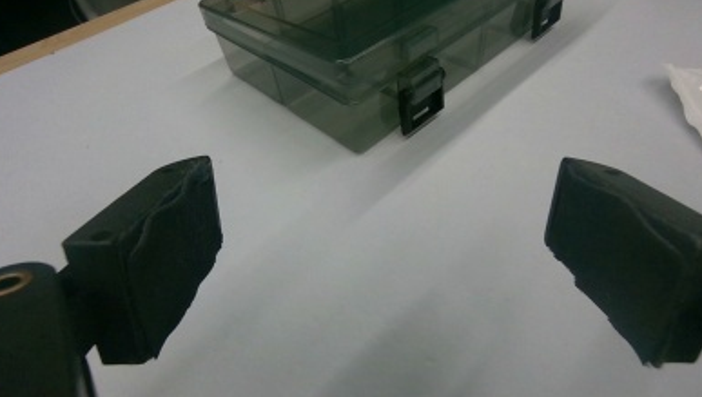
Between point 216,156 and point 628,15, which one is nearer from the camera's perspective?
point 216,156

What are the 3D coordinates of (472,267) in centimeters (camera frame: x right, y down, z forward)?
(4.6, 2.6, 14.7)

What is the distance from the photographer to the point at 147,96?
0.26 metres

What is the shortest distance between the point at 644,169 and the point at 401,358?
0.13 meters

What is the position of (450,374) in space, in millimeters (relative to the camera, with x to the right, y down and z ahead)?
(31, 55, 123)

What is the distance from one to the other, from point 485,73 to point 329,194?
123mm

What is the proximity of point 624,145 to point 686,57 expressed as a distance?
0.301ft

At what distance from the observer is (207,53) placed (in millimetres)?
287

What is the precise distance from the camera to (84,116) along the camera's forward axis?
25.0 cm

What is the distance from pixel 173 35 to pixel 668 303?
350 mm

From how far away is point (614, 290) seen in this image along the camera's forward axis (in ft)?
0.25

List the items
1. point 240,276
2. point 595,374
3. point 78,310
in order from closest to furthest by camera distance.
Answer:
point 78,310 → point 595,374 → point 240,276

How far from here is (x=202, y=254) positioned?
88 millimetres

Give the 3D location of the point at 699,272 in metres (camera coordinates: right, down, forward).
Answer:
(0.055, 0.012, 0.060)

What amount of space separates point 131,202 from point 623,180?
0.10 meters

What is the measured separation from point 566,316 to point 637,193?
2.82 inches

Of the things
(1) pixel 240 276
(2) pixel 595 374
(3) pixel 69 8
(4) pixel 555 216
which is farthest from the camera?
(3) pixel 69 8

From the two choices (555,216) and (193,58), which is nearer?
(555,216)

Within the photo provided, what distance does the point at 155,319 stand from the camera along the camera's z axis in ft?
0.23

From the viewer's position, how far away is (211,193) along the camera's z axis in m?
0.09

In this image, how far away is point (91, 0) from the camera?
137.4 centimetres

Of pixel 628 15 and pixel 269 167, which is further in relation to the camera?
pixel 628 15

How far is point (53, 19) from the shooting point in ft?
4.50
